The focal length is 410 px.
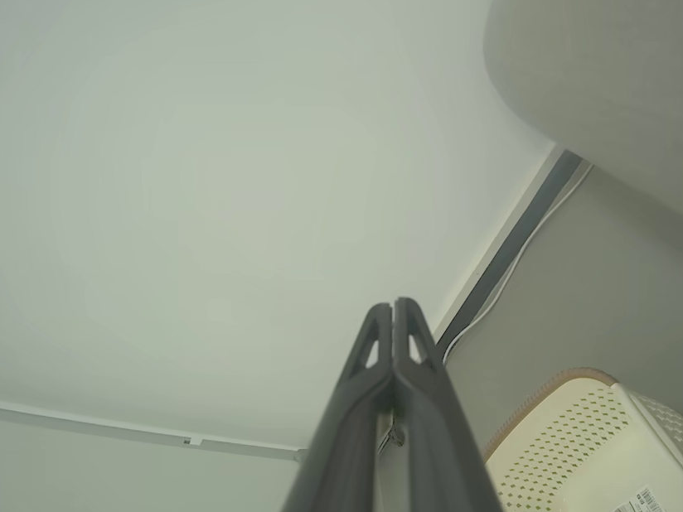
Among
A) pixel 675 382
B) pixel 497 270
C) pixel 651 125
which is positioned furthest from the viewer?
pixel 497 270

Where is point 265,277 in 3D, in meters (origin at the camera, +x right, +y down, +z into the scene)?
(-0.152, 0.041, 0.826)

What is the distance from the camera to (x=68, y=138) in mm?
663

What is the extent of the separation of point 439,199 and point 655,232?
0.360 m

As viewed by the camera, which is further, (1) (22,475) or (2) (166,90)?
(1) (22,475)

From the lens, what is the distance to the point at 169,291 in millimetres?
822

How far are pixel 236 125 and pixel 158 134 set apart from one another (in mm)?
119

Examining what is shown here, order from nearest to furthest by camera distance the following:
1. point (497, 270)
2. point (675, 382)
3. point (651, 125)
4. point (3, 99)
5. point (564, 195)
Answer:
point (651, 125)
point (675, 382)
point (3, 99)
point (564, 195)
point (497, 270)

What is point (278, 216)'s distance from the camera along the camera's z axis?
761 millimetres

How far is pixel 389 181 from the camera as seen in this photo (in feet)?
2.441

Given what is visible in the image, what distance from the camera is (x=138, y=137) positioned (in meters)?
0.671

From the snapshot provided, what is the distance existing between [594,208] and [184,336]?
839 mm

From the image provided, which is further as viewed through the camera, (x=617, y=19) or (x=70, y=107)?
(x=70, y=107)

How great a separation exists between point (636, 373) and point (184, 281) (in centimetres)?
77.6

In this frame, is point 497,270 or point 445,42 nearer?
point 445,42

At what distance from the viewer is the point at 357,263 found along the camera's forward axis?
0.829 metres

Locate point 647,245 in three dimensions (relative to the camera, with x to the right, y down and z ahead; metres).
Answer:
(0.449, -0.017, 0.551)

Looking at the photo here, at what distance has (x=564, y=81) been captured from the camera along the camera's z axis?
0.301 metres

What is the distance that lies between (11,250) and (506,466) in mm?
876

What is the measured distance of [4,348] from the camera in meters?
0.853

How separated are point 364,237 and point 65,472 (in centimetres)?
78.3

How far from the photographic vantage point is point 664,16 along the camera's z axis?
0.204 meters

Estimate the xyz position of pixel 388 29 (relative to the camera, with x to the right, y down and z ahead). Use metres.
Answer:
(0.069, -0.341, 0.619)
